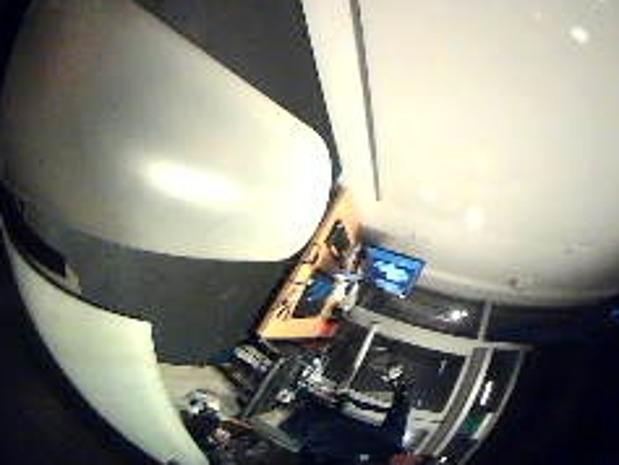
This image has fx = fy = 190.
Checking: how far is the spot at (398, 163) from my camera right now? (in mm)
674 millimeters
Work out how far the spot at (207, 35) is from the camera's viewpoint. (in mm)
224 millimeters
Is the spot at (377, 322) nearer than 5200 millimeters to the camera or not?
yes
distance camera the spot at (353, 210)
(in mm)
1144 millimeters
The spot at (223, 6) vs the spot at (521, 105): is the first one farther from the camera?
no
